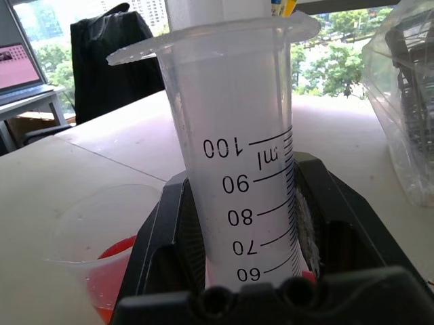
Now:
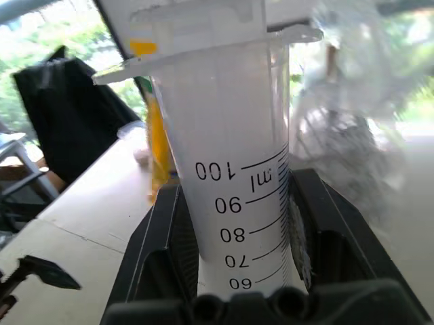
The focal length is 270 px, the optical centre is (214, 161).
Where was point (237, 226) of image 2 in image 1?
moved
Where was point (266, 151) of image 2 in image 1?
moved
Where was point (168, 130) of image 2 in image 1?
moved
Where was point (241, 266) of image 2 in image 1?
moved
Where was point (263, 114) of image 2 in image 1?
moved
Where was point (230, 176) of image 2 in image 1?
moved
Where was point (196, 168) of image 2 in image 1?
moved
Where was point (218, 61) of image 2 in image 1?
moved
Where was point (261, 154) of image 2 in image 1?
moved
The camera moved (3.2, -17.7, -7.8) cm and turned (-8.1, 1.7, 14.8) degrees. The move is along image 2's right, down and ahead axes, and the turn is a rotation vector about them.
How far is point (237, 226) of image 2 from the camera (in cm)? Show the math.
In image 1: it moved, so can't triangulate
Estimated depth ≈ 7.7 cm
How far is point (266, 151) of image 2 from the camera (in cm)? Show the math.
In image 1: it moved, so can't triangulate
Estimated depth ≈ 6.9 cm
